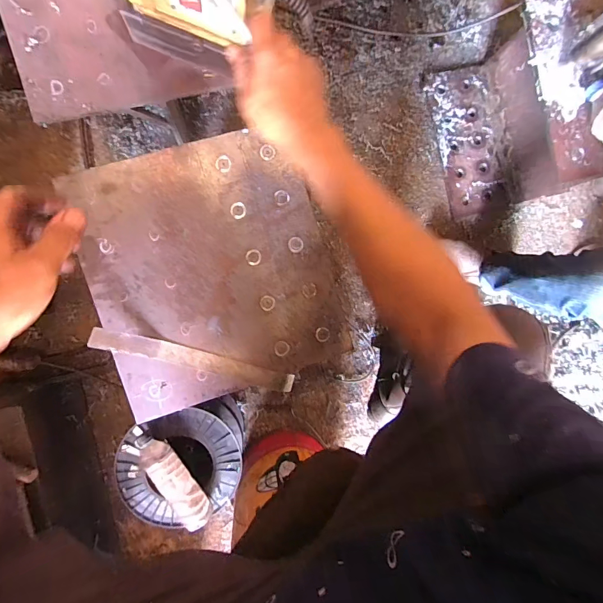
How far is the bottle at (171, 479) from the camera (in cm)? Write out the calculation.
Opposite edges: (146, 443), (204, 526)
Actual span ≈ 20.9 cm
Span in pixels = √((204 - 146)² + (526 - 443)²) = 101 px
Focal length ≈ 370 px
Distance = focal length · actual span / span in pixels = 370 · 20.9 / 101 = 76.6 cm
